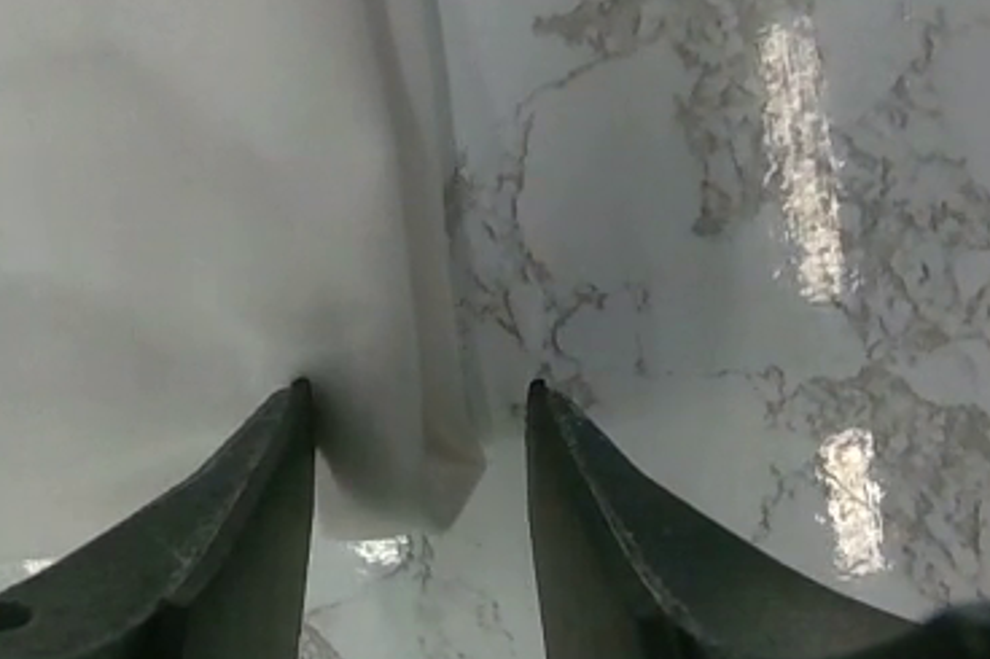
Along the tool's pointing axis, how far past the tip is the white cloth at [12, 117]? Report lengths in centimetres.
3.6 cm along the approach axis.
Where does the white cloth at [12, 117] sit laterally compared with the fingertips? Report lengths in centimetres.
Should be 6.0 cm to the left.
